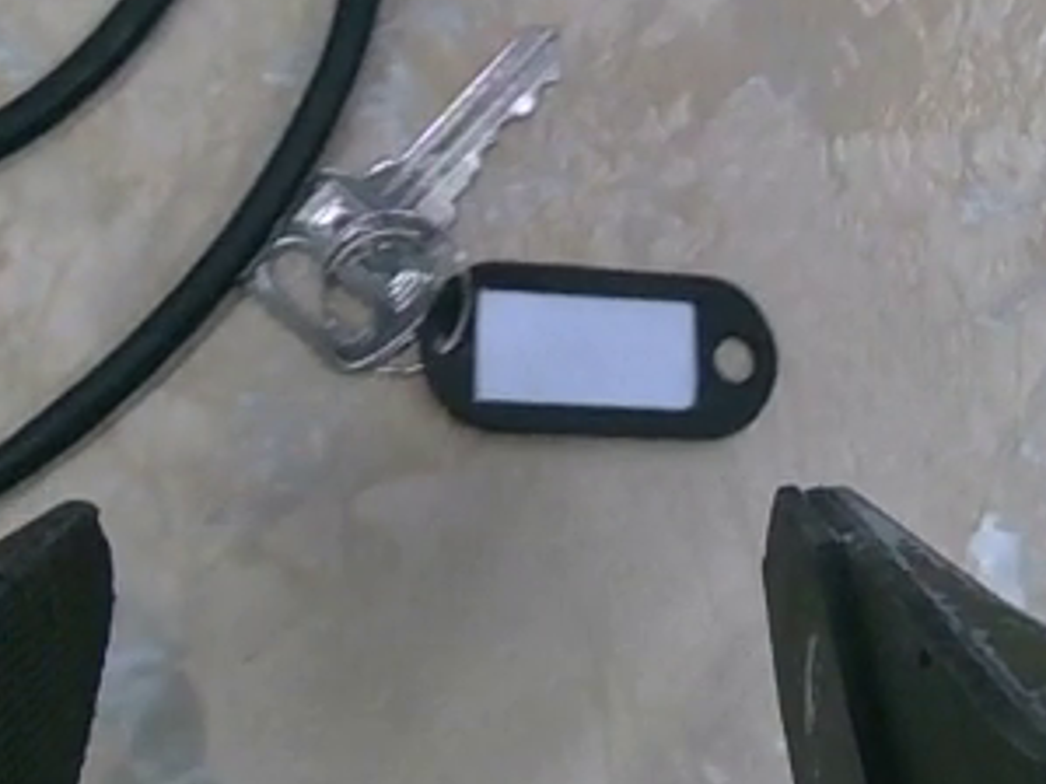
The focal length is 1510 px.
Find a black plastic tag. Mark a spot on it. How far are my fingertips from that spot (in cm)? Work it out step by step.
Where the fingertips would meet: pixel (459, 512), depth ≈ 14.8 cm
Black plastic tag: pixel (585, 355), depth ≈ 19.4 cm
Forward = object depth - fingertip depth = 19.4 - 14.8 = 4.6 cm
Right of the fingertips ≈ 1.4 cm
Down from the fingertips ≈ -1.3 cm
Straight-line distance = sqrt(forward^2 + right^2 + down^2) = sqrt(4.6^2 + 1.4^2 + (-1.3)^2) = 5.0 cm
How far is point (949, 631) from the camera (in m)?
0.106
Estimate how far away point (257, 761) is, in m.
0.183
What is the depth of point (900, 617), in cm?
11.7
